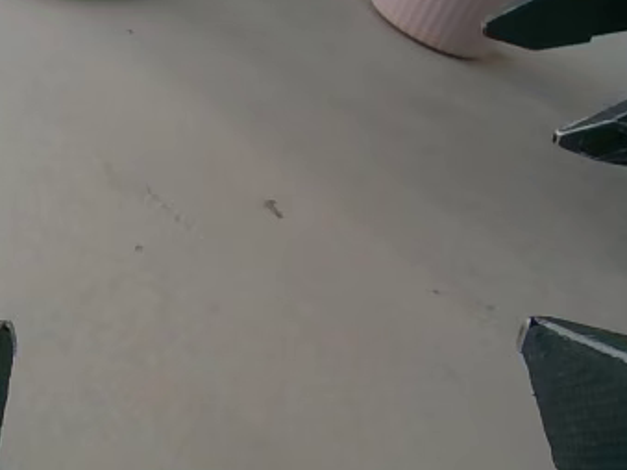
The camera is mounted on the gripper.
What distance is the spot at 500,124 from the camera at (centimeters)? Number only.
35.7
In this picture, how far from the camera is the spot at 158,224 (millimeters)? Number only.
198
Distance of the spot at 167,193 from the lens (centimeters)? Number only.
21.0
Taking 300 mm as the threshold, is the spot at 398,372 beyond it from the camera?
no
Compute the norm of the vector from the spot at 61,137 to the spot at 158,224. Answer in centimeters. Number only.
4.2
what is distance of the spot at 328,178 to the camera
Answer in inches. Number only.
10.0
